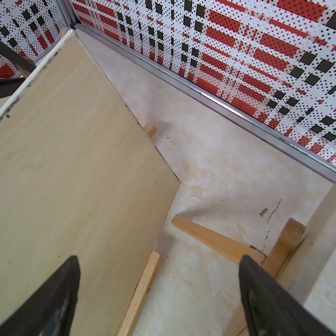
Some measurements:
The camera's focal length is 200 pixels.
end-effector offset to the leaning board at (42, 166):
Left by 0.102 m, then up by 0.002 m, then forward by 0.090 m.
